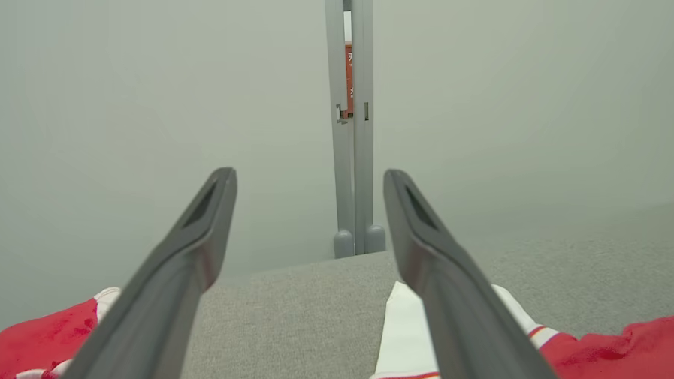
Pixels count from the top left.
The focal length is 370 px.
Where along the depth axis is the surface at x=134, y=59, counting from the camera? 55.7 centimeters
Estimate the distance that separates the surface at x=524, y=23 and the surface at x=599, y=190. 44.5 centimeters
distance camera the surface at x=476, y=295 7.1 centimeters
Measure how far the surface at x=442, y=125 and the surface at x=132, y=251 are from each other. 65.3 centimeters
